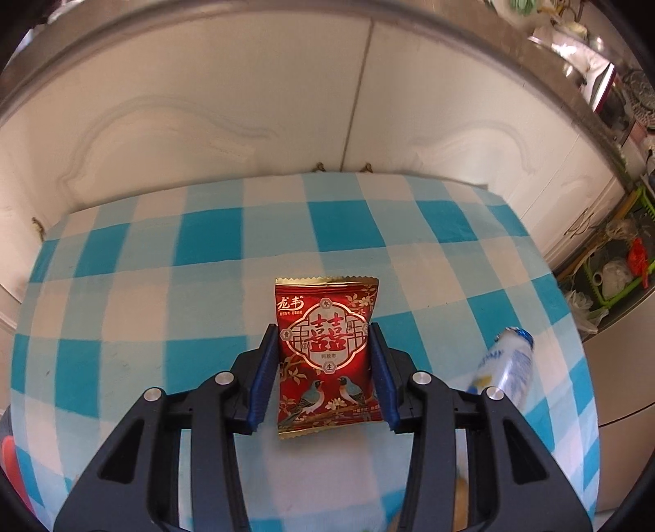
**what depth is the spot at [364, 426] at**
Around 4.7 in.

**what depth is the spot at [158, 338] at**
Around 5.1 in.

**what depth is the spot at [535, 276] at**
Around 8.2 in.

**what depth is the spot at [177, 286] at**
Around 6.0 in.

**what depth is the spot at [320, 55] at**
Around 5.7 in.

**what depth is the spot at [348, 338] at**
Around 4.4 in.

